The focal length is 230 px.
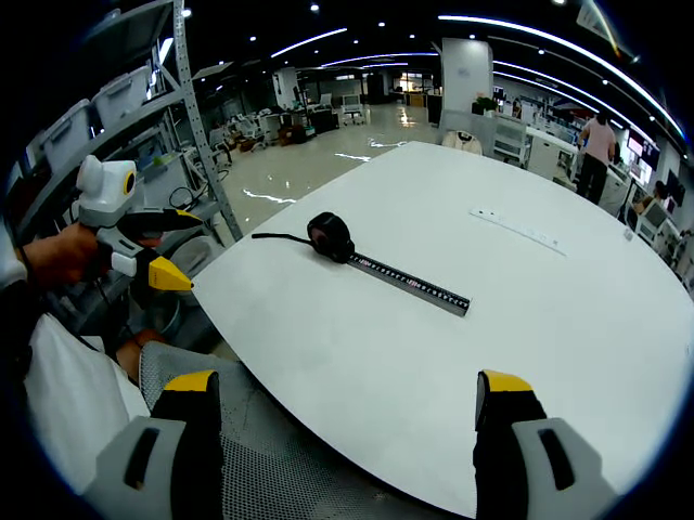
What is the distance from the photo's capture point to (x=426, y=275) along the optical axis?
39.8 cm

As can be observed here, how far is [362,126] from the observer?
4.810m

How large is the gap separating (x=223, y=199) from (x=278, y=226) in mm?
510

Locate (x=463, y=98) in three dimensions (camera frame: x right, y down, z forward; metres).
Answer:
(2.617, -3.947, 3.806)

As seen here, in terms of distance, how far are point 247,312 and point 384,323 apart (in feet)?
0.787

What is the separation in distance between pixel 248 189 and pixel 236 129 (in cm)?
308.3

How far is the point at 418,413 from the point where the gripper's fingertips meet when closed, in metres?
0.184

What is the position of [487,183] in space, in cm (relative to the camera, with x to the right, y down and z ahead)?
(46.6, -28.5, 65.1)

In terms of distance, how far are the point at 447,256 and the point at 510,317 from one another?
175 millimetres

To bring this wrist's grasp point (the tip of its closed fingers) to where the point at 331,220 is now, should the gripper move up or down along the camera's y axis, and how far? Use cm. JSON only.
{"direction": "up", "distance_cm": 14.5}

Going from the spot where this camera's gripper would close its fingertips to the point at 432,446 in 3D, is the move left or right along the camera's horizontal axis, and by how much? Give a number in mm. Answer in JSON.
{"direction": "right", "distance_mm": 94}

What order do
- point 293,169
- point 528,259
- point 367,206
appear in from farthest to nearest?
point 293,169, point 367,206, point 528,259

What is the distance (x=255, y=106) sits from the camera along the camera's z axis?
478.8 cm

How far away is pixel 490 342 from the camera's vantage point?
28.8 cm

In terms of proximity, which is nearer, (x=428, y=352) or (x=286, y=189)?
(x=428, y=352)

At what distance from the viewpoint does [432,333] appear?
31.7cm

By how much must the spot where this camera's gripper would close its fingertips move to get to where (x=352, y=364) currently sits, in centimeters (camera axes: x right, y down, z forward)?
(-0.2, 7.4, 17.2)

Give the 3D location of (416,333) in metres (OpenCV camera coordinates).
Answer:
(0.097, 0.099, 0.320)

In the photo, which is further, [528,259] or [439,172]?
[439,172]

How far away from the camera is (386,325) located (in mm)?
336

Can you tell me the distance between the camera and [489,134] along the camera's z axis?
1238 mm

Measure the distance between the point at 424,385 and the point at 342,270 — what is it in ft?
0.822

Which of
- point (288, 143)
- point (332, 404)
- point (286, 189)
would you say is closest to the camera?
point (332, 404)

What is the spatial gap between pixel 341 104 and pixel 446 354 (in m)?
6.566

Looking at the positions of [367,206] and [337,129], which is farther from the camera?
[337,129]

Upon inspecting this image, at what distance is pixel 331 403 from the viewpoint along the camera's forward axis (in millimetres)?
259

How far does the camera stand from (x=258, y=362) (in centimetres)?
30.8
